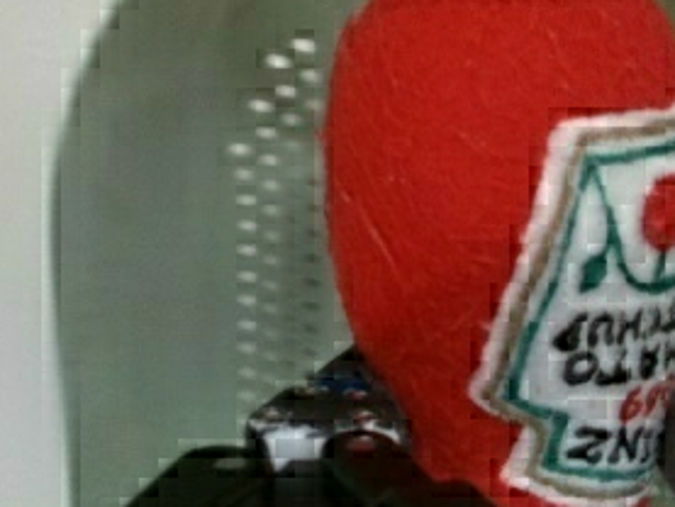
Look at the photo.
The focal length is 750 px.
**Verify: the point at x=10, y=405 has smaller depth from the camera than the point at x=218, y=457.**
nope

